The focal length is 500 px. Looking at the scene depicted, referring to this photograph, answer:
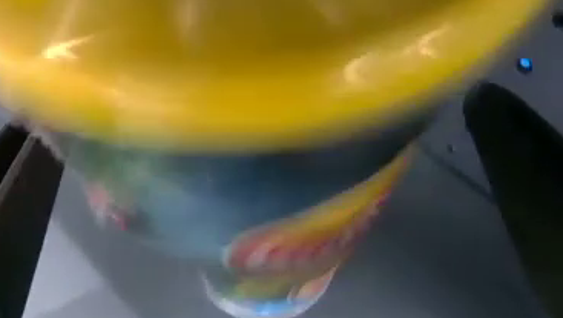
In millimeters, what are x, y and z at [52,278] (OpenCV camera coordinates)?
(-106, 56, 231)

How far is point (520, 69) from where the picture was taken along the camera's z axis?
0.17 meters

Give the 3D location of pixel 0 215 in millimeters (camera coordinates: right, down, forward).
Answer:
(-47, 10, 81)

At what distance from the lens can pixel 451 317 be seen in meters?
0.23

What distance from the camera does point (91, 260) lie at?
9.25 inches

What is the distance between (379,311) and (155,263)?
0.10 meters

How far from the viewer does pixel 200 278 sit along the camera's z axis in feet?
0.76

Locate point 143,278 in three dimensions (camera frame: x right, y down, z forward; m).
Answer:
(-0.063, 0.055, 0.232)

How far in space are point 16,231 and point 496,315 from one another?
20.5cm

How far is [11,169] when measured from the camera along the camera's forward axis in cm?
8.7

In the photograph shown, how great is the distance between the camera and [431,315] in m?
0.23

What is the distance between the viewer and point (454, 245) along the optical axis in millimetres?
241

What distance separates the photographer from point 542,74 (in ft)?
0.56

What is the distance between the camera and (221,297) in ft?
0.72

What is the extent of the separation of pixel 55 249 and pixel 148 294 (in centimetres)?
5.1
